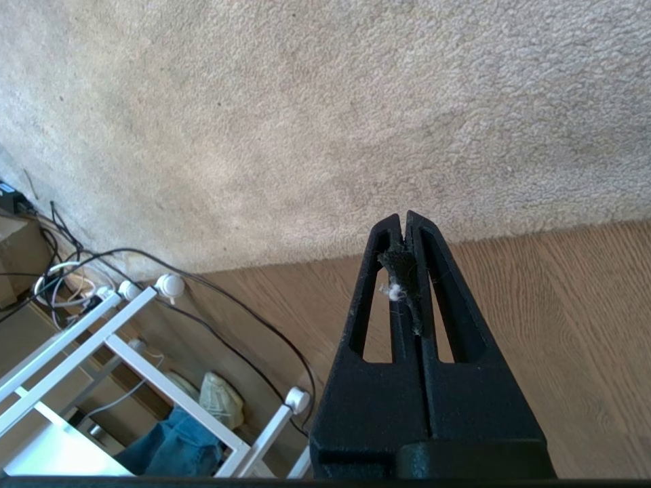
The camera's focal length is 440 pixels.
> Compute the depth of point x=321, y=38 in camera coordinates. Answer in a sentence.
Point x=321, y=38 sits 33.9 cm from the camera.
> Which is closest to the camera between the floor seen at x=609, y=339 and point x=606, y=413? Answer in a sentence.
Between the floor seen at x=609, y=339 and point x=606, y=413, the one more in the foreground is the floor seen at x=609, y=339.
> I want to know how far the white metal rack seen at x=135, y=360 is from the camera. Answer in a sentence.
Relative to the camera, the white metal rack seen at x=135, y=360 sits at a depth of 80.7 cm.
